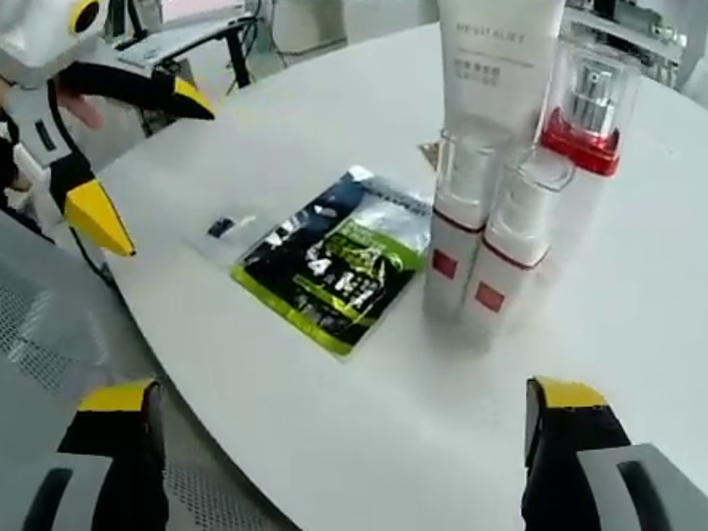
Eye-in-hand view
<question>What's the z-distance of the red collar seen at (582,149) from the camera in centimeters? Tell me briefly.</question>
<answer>It's 10.7 centimetres away.</answer>
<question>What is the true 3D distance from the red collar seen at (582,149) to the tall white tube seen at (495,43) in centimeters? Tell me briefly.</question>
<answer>It comes to 5.8 centimetres.</answer>
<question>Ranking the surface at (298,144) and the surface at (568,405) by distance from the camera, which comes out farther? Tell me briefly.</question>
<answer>The surface at (298,144) is further away.</answer>
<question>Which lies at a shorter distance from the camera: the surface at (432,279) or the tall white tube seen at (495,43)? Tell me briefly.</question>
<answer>Looks like the tall white tube seen at (495,43).</answer>
